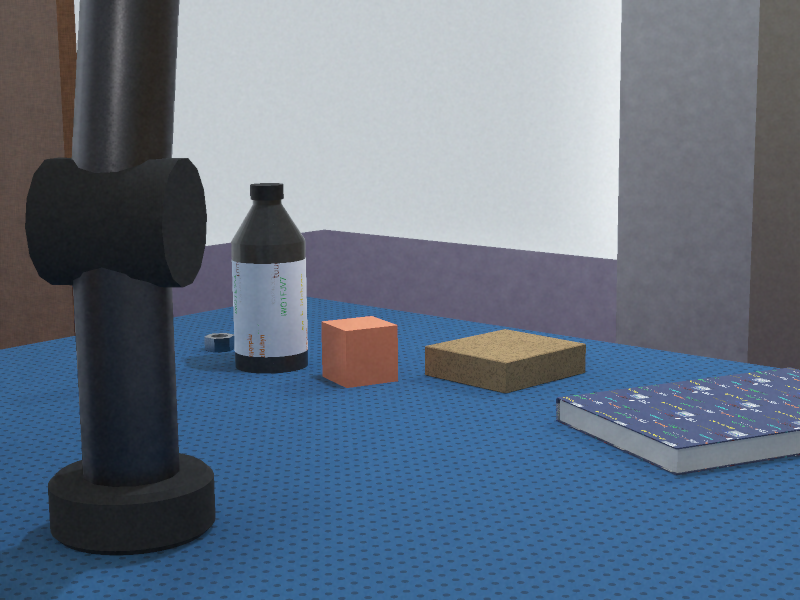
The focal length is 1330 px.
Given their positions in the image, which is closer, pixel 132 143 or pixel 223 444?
pixel 132 143

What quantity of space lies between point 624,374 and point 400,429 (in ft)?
0.857

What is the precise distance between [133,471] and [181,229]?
5.55 inches

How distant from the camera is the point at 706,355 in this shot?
10.066 ft

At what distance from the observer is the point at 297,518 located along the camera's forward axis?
0.809 meters

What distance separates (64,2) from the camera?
2385mm

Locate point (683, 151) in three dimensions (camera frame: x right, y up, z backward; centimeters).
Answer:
(64.6, 33.8, -303.5)

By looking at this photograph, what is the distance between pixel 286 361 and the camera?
119.3 cm

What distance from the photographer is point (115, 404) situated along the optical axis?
753 mm

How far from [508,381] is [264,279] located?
0.777 feet

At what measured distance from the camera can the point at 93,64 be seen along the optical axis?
2.442 ft

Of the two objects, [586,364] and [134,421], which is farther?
[586,364]

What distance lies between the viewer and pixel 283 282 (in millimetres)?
1180

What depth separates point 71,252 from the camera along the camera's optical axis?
0.735 m

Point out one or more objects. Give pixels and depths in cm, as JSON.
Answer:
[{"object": "nut", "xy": [219, 342], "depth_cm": 128.0}, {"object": "block", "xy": [359, 351], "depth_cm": 113.5}]

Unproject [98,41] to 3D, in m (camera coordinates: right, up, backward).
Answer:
(-0.168, 0.144, -0.744)

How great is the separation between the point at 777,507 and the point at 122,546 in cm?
39.5
